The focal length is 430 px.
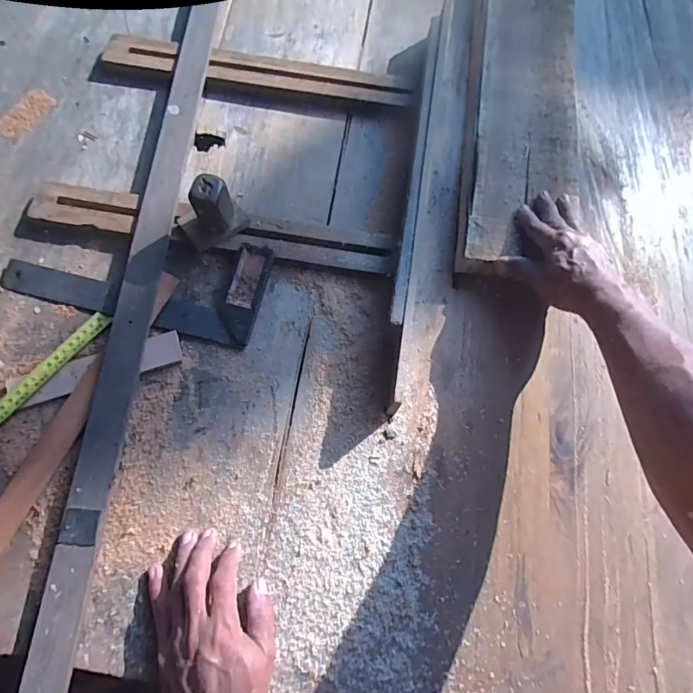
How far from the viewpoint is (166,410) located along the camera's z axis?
1.505ft

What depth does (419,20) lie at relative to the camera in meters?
0.733

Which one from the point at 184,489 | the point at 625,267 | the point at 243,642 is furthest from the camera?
the point at 625,267

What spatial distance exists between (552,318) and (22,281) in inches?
25.18

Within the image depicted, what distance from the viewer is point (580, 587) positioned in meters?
0.415

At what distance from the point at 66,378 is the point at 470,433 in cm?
44.5

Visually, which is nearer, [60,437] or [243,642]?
[243,642]

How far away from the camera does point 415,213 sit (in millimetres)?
507

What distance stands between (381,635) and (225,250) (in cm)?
44.2

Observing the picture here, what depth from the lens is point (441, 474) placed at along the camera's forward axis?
448 millimetres

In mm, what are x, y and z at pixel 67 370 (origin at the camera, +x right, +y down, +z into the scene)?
(-306, 27, 465)

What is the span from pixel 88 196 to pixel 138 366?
0.245 metres

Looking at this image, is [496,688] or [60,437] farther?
[60,437]

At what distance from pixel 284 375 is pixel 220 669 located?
27.1 cm

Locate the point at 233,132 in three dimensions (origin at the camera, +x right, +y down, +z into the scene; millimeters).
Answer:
(-160, -302, 611)

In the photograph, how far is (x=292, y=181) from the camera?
586 mm

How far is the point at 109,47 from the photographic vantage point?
2.124 feet

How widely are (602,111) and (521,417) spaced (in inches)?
20.35

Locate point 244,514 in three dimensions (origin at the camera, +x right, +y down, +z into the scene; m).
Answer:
(-0.102, 0.169, 0.424)

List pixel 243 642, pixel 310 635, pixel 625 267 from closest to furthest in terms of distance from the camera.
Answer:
pixel 243 642
pixel 310 635
pixel 625 267

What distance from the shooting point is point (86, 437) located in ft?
1.392

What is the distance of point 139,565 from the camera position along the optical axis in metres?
0.404
